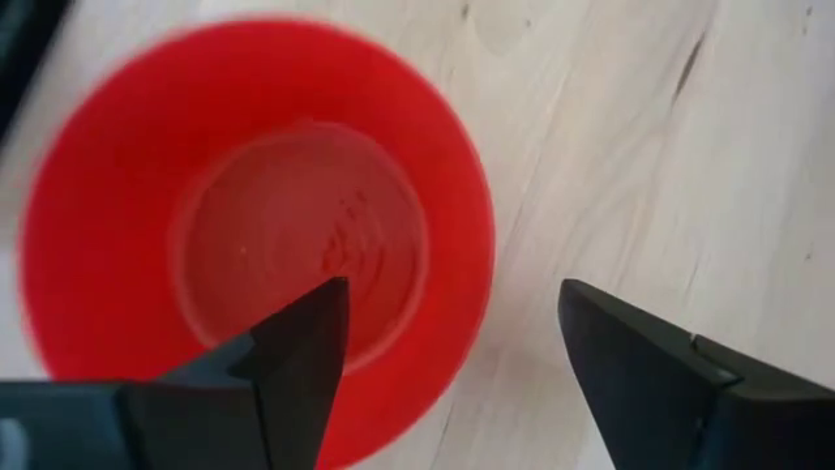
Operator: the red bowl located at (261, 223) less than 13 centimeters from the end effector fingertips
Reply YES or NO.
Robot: YES
